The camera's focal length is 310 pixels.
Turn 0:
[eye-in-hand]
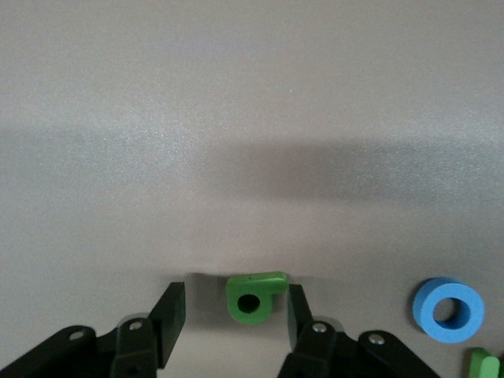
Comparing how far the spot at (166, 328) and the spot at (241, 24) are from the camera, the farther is the spot at (241, 24).
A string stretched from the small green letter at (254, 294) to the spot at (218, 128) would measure 8.8cm.
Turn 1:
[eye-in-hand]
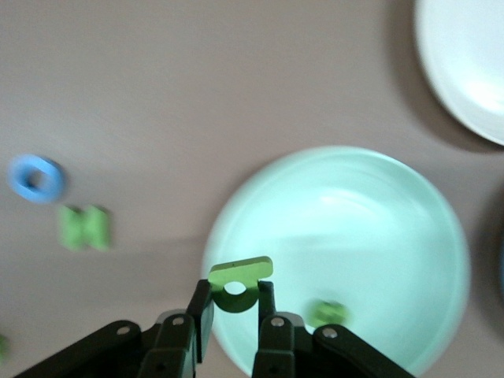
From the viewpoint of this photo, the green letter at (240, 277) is 15.3cm away.
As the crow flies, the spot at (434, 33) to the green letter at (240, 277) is 23.1cm.
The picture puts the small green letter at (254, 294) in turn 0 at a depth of 15.9cm.
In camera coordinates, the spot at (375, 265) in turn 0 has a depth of 16.3cm.
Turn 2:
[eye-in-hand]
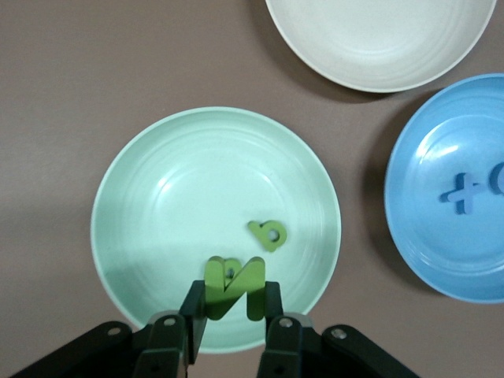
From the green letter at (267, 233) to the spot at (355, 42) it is 18.2cm.
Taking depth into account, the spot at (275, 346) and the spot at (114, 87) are 24.4cm apart.
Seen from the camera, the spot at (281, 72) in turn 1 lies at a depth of 23.6cm.
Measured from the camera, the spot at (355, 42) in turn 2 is 26.3cm away.
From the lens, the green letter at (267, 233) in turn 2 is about 26.4cm away.
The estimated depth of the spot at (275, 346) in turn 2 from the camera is 9.8cm.
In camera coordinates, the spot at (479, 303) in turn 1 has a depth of 26.3cm.
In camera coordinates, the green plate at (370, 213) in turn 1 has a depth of 24.4cm.
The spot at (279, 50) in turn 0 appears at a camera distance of 15.2cm.
